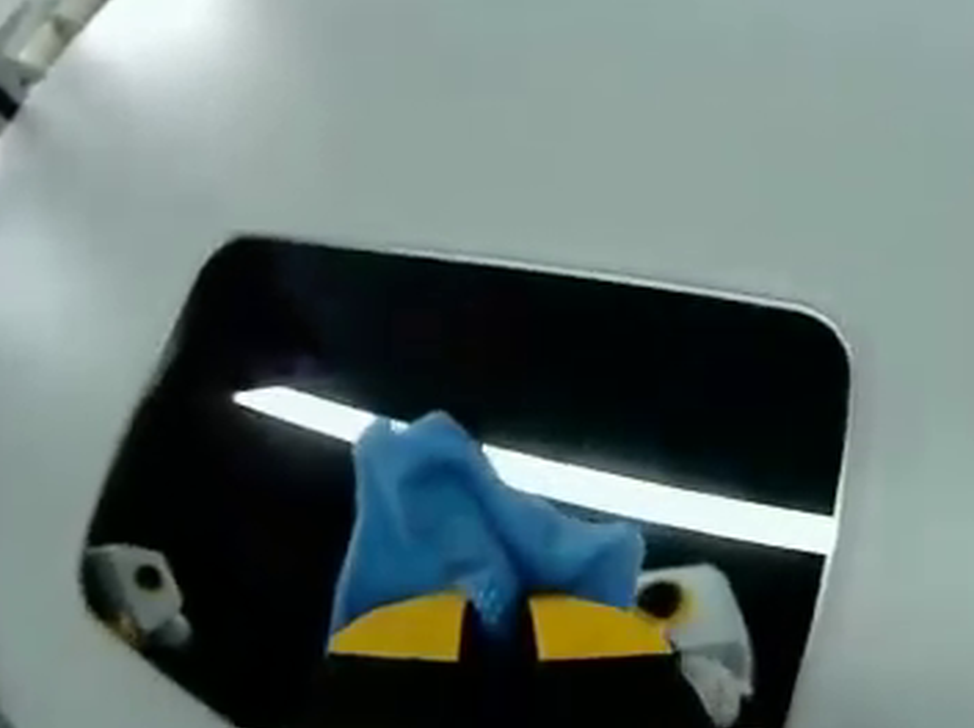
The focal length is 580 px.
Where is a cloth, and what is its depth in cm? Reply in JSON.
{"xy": [442, 525], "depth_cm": 11.5}
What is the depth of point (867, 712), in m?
0.093
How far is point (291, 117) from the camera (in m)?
0.259
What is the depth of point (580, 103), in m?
0.204
